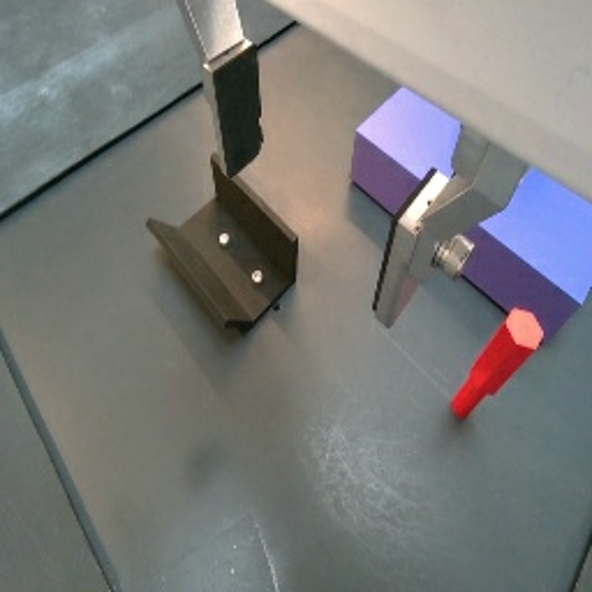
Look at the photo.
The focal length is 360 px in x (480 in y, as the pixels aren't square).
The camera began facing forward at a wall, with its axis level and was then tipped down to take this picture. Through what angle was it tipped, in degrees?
56
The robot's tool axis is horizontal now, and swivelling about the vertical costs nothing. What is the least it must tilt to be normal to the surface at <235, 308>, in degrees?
42
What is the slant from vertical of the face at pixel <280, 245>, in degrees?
3
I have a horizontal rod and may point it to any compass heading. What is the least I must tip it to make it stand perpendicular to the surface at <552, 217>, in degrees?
90
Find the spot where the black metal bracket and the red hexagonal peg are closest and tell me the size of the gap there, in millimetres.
155
